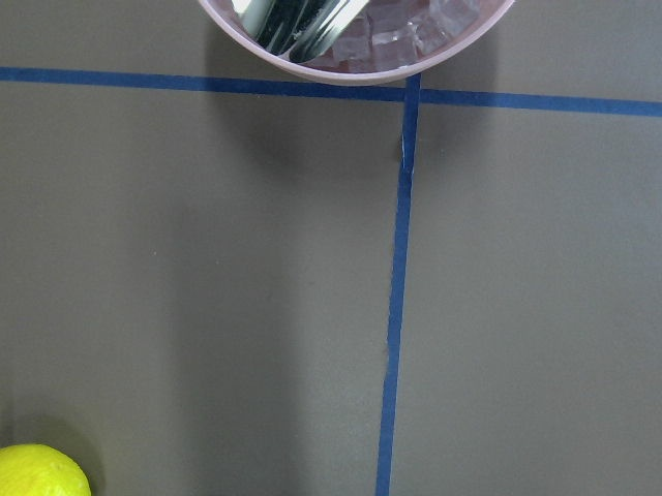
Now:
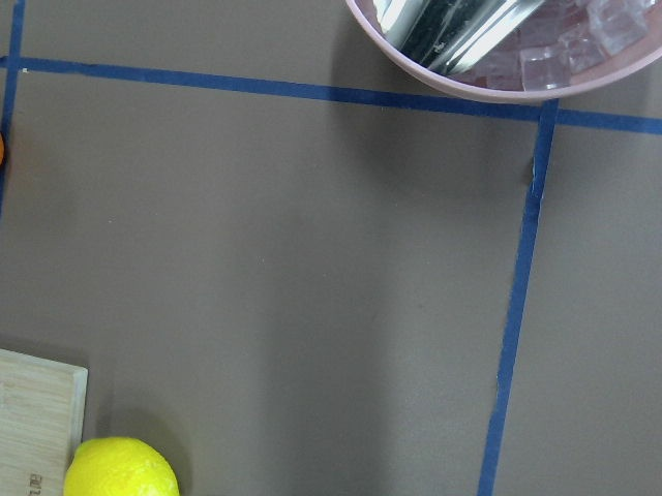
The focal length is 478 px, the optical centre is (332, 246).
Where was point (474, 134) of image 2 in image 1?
[346, 117]
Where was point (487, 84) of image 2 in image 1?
[349, 68]
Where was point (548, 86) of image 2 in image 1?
[401, 65]
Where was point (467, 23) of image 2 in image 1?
[320, 10]
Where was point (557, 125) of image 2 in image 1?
[420, 104]
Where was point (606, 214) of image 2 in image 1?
[470, 183]
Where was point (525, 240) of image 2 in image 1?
[401, 212]
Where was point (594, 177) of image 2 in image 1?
[457, 150]
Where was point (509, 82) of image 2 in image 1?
[368, 65]
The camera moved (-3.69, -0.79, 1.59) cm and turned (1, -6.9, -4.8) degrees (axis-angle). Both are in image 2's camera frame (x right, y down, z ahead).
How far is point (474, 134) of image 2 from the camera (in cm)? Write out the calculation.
Same point in image 1: (346, 117)
Lens distortion: small
Without the rotation = (346, 117) rotated by (-1, 6.9, 4.8) degrees = (414, 128)
Parallax in x = 414 - 474 = -60 px
Pixels from centre = 414 - 332 = 82 px
Depth = (focal length × move right - pixels from centre × move ahead) / parallax = (478 × (-3.69) - 82 × 1.59) / (-60) = (-1763.82 - 130.38) / (-60) = -1894.2 / (-60) = 31.6 cm
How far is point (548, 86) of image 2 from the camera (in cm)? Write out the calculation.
Same point in image 1: (401, 65)
Lens distortion: small
Without the rotation = (401, 65) rotated by (-1, 6.9, 4.8) degrees = (475, 79)
Parallax in x = 475 - 548 = -73 px
Pixels from centre = 475 - 332 = 143 px
Depth = (focal length × move right - pixels from centre × move ahead) / parallax = (478 × (-3.69) - 143 × 1.59) / (-73) = (-1763.82 - 227.37) / (-73) = -1991.19 / (-73) = 27.3 cm
